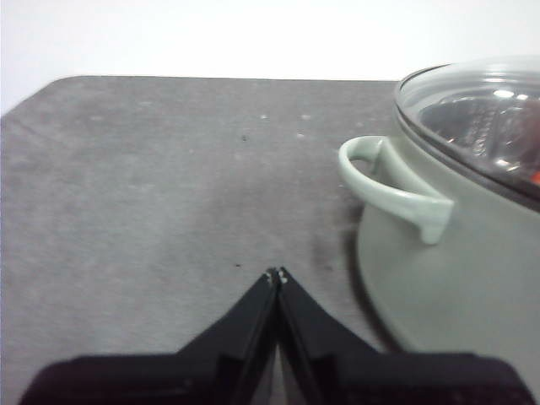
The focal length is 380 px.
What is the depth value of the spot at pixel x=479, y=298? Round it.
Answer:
I'd estimate 0.17 m.
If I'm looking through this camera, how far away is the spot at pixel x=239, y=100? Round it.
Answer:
Looks like 0.64 m.
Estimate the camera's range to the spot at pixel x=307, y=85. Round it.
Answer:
Its depth is about 0.72 m.
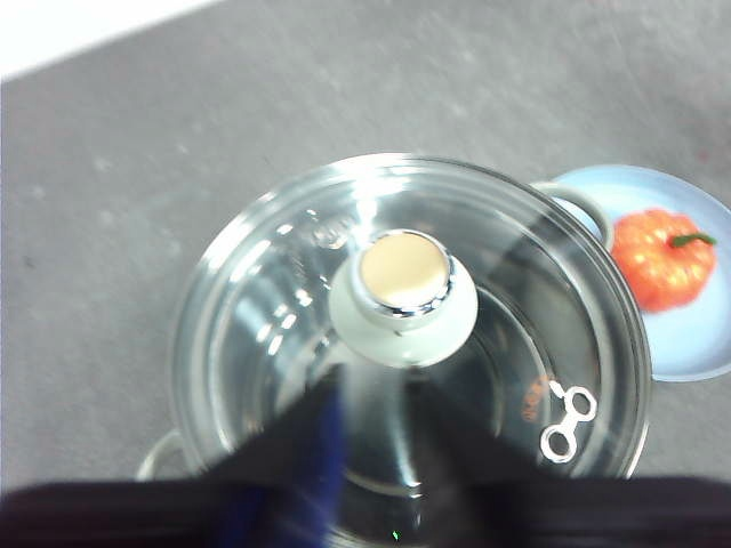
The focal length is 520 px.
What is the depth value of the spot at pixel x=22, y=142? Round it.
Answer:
I'd estimate 0.56 m.
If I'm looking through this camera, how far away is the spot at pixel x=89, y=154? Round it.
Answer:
Looks like 0.54 m.
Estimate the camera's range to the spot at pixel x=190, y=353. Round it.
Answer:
Its depth is about 0.27 m.
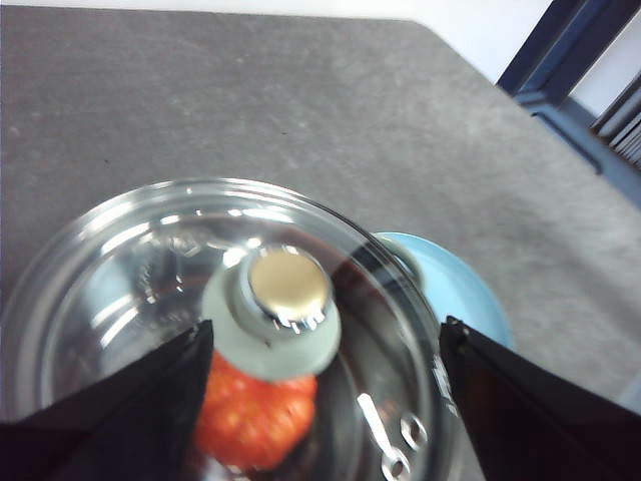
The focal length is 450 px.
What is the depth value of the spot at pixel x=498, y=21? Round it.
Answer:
I'd estimate 1.12 m.
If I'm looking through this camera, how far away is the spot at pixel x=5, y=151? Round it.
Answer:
Looks like 0.43 m.
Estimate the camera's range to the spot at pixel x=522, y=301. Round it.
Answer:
Its depth is about 0.56 m.
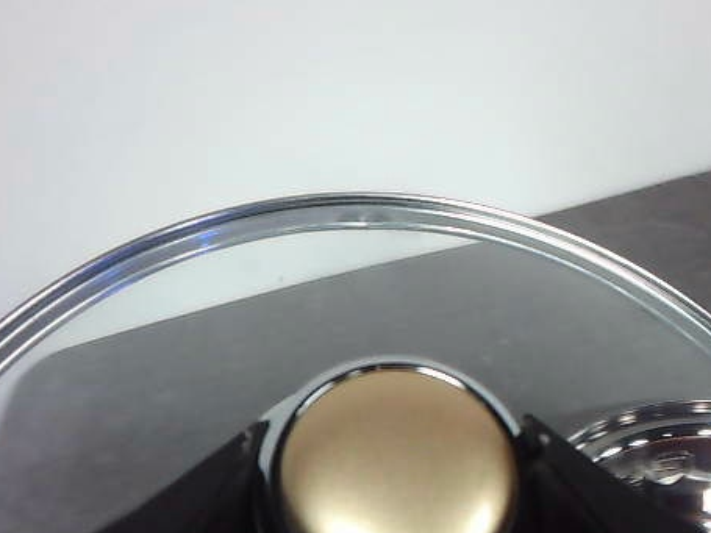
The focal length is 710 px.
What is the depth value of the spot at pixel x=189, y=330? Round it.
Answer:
I'd estimate 0.86 m.
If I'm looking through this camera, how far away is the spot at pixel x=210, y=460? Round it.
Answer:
Looks like 0.11 m.
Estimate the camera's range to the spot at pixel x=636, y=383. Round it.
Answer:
Its depth is about 0.62 m.
